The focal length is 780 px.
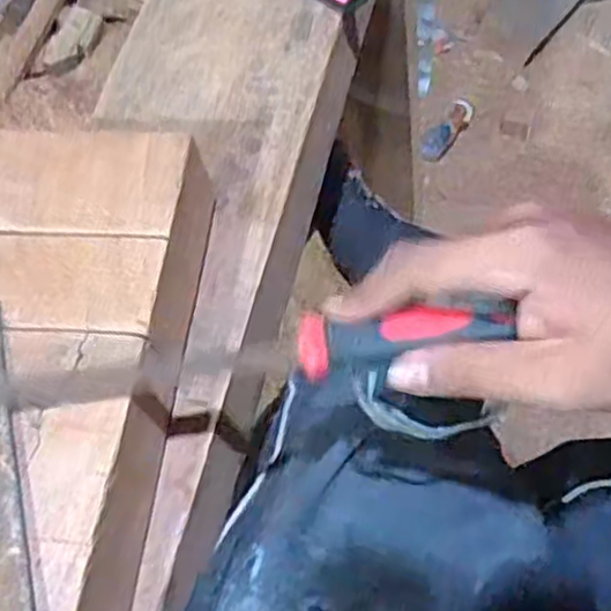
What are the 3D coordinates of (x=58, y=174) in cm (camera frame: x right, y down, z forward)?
(-12.6, -6.7, 38.9)

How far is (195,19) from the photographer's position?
0.508 m

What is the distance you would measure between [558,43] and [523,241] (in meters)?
1.275

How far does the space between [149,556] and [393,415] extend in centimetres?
13.5

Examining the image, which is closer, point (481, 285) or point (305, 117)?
point (481, 285)

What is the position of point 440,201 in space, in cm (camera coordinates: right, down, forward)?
(22.0, -17.1, 125.9)

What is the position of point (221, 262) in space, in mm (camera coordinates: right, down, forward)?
(-46, -24, 424)

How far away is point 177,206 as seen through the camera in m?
0.376

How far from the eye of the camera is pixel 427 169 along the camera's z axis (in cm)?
129.3

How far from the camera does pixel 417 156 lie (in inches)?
51.80

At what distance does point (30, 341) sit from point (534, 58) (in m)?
1.274

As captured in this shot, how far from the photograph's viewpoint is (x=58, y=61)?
125.9cm

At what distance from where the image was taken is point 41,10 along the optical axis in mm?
1365

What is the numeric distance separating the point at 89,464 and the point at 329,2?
32.9 cm

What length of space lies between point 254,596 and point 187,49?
1.104 feet

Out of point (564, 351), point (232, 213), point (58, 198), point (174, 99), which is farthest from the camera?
point (174, 99)

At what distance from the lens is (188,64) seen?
0.493 metres

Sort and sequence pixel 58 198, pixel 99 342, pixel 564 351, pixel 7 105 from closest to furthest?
1. pixel 564 351
2. pixel 99 342
3. pixel 58 198
4. pixel 7 105

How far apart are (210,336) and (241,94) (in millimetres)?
164

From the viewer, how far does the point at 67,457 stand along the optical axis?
0.323m

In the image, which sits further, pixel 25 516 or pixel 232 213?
pixel 232 213

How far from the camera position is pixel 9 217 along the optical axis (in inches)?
15.02

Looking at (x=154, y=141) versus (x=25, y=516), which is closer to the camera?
(x=25, y=516)
